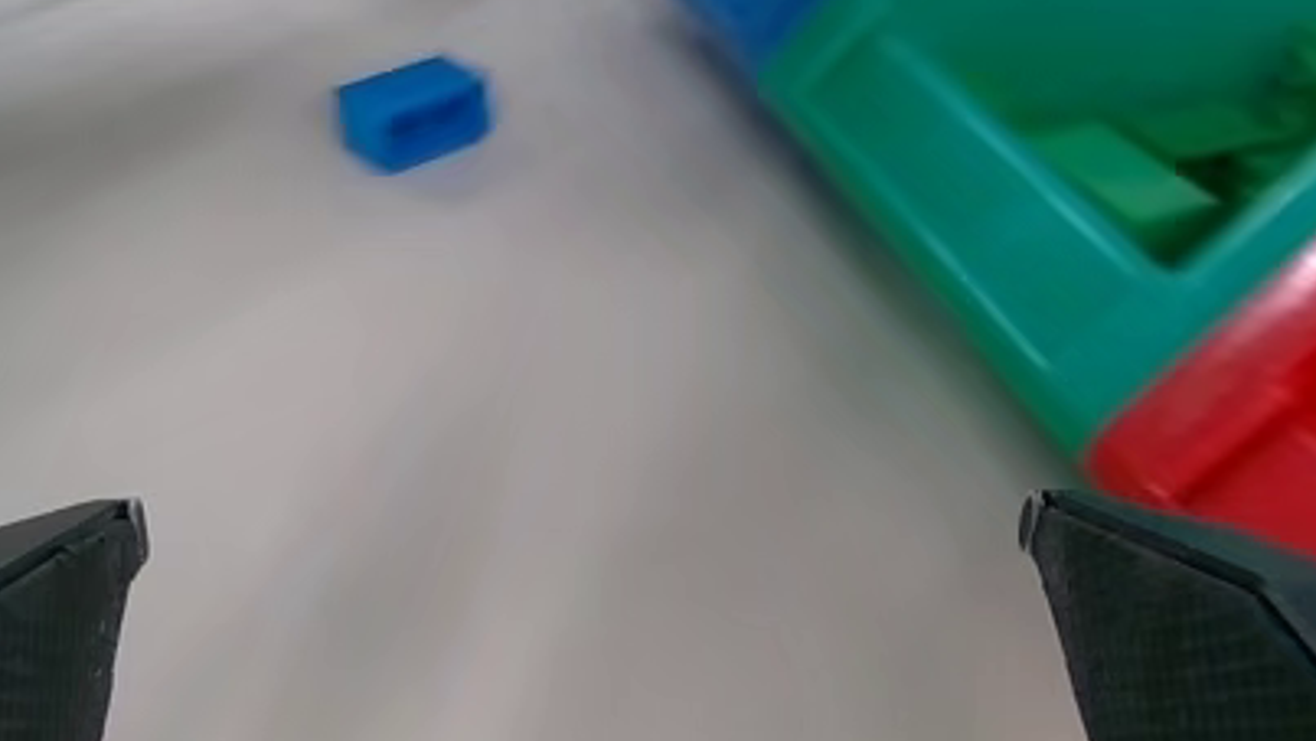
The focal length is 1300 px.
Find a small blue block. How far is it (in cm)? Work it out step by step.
Pixel: (413, 112)
Endpoints: (345, 136), (485, 92)
Size in the image = √((485 − 345)² + (136 − 92)²) = 147 px
Actual size ≈ 3.4 cm
Distance = focal length × actual size ÷ size in the image = 1300 × 3.4 ÷ 147 = 30.1 cm
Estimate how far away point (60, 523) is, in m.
0.092
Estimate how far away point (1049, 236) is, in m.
0.219
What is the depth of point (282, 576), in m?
0.211
